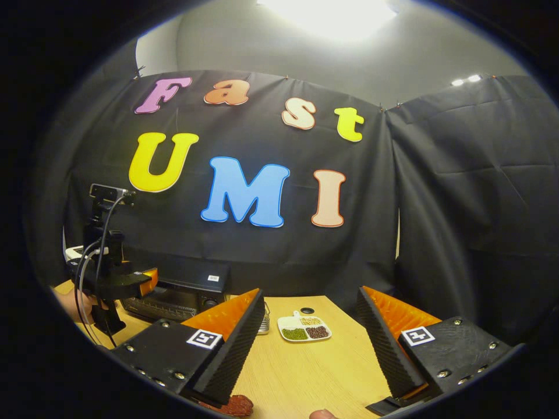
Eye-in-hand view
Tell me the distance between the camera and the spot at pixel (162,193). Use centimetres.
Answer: The depth of the spot at pixel (162,193) is 68.3 centimeters.
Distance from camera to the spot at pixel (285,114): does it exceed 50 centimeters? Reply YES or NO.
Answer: YES.
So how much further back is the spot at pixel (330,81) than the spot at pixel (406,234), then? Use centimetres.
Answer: The additional distance from the camera to the spot at pixel (330,81), beyond the spot at pixel (406,234), is 21.7 centimeters.
